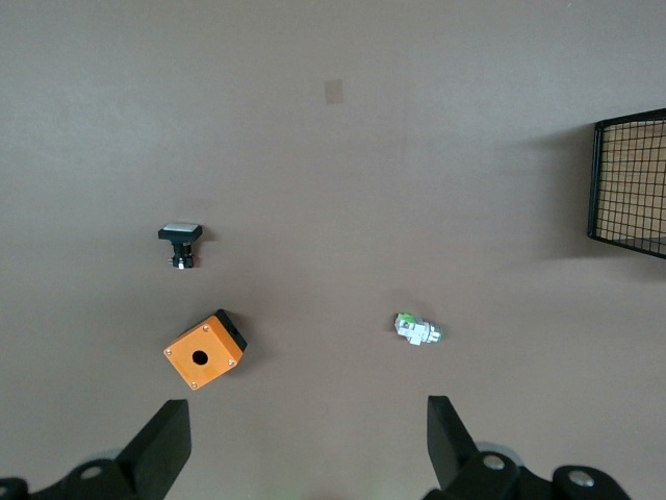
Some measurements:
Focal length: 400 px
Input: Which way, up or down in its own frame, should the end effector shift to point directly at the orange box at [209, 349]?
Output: down
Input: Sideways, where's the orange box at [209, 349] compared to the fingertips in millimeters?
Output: 161 to the left
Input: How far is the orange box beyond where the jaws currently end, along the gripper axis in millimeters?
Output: 370
